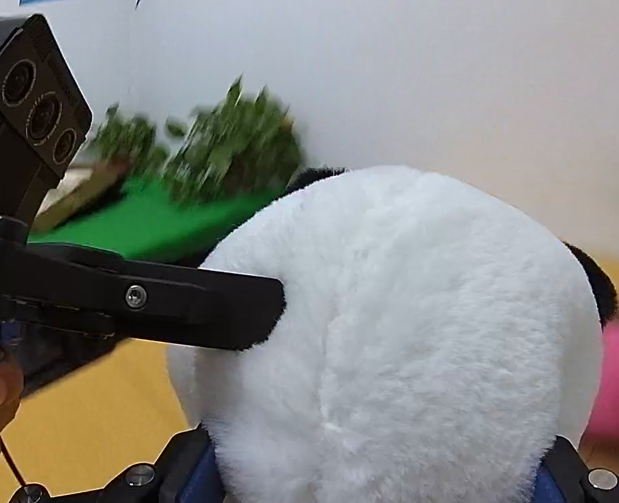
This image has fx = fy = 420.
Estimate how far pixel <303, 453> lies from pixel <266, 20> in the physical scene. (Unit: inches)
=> About 54.7 inches apart.
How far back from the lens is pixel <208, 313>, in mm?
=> Somewhere near 96 millimeters.
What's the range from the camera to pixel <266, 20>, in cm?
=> Somewhere near 121.0 centimeters.
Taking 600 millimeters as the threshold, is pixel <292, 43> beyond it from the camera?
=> Yes.
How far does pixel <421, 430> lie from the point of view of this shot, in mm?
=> Around 80 millimeters.
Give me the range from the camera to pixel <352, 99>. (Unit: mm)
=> It's roughly 1076 millimeters from the lens.
